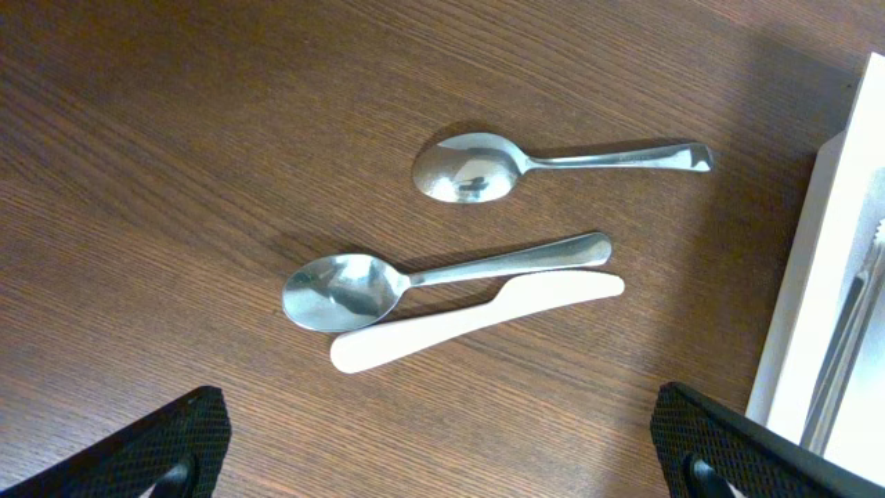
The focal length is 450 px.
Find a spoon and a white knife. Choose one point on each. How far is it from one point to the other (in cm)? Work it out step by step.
Spoon: pixel (468, 170), depth ≈ 26.5 cm
White knife: pixel (376, 345), depth ≈ 25.2 cm
Gap in the image plane ≈ 11.3 cm
Depth gap = 26.5 - 25.2 = 1.3 cm
Distance = √(gap in the image plane² + depth gap²) = √(11.3² + 1.3²) = 11.4 cm
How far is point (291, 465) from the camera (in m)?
0.245
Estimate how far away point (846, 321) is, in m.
0.277
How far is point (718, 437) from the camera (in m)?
0.074
